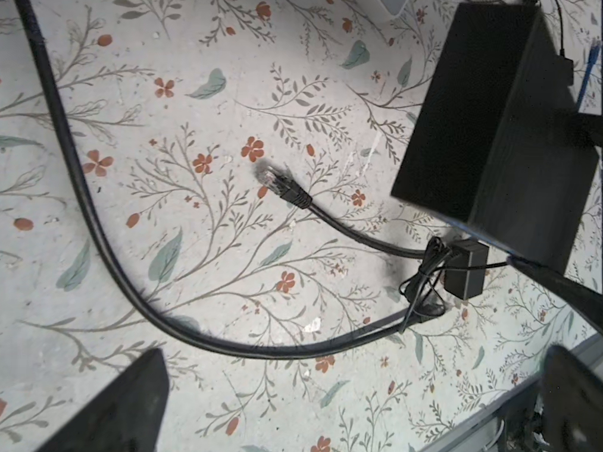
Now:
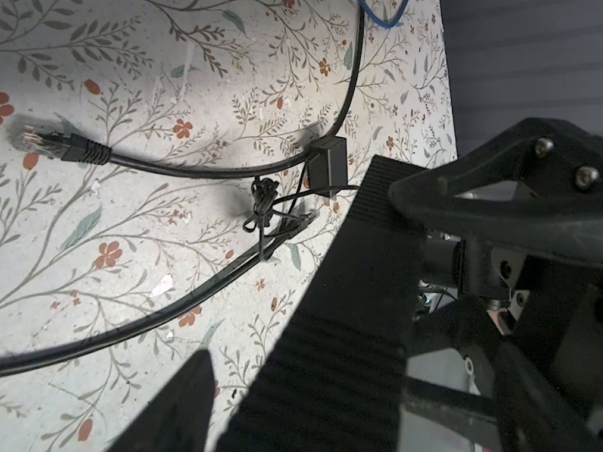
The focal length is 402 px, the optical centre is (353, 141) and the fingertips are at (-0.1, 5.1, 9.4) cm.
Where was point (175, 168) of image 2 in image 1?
[346, 228]
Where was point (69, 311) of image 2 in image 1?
[251, 317]
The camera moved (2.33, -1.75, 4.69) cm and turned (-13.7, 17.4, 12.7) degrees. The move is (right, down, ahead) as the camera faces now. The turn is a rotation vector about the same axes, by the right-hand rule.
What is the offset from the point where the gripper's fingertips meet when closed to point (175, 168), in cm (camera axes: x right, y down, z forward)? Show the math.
Match in image 1: (346, 228)
Lens distortion: small
Without the rotation = (346, 228) rotated by (13.7, -17.4, -12.7) degrees = (231, 146)
Parallax in x = 231 − 175 = 56 px
Pixels from centre = 231 − 353 = -122 px
Depth = (focal length × move right − pixels from centre × move ahead) / parallax = (402 × 2.33 − (-122) × 4.69) / 56 = (936.66 − (-572.18)) / 56 = 1508.84 / 56 = 26.9 cm
Right of the camera = (x − centre x) × depth / focal length = (175 − 353) × 26.9 / 402 = -11.9 cm
Down from the camera = (y − centre y) × depth / focal length = (168 − 141) × 26.9 / 402 = 1.8 cm
From the fingertips = (right, down, depth) − fingertips = (-11.9, 1.8, 26.9) − (-0.1, 5.1, 9.4) = (-11.8, -3.3, 17.5) cm
Between the fingers? no
